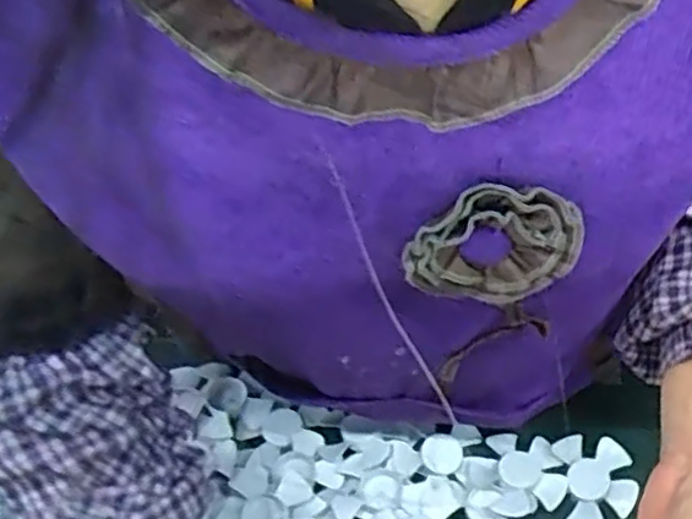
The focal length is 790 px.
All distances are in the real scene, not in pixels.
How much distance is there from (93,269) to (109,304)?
0.03 meters

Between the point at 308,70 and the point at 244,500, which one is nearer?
the point at 308,70

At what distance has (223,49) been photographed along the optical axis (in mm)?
251

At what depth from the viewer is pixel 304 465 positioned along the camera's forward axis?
604mm

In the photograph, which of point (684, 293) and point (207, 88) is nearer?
point (207, 88)

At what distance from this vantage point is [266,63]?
0.26m

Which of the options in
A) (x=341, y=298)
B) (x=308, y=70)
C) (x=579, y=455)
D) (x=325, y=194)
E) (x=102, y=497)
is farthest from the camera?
(x=579, y=455)

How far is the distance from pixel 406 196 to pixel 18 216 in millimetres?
176

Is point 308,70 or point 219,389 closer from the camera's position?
point 308,70

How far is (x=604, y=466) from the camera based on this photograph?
0.56 meters

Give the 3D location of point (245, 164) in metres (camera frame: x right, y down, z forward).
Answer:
(-0.034, -0.034, 0.295)

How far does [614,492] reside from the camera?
0.56m

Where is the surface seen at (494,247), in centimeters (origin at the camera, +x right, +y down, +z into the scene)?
(6.3, -0.5, 32.9)

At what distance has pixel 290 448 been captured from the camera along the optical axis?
612 millimetres

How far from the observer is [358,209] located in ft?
1.03

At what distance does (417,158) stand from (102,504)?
0.801ft

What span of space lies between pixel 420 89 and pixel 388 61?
0.045 ft

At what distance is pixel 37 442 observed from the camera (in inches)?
15.85

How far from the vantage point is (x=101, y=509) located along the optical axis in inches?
15.95

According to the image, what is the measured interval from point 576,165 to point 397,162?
2.80 inches

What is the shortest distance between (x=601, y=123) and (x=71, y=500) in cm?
31.5

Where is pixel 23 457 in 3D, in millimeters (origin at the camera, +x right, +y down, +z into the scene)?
(-152, 96, 402)

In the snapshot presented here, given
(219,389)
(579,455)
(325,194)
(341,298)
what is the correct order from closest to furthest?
1. (325,194)
2. (341,298)
3. (579,455)
4. (219,389)
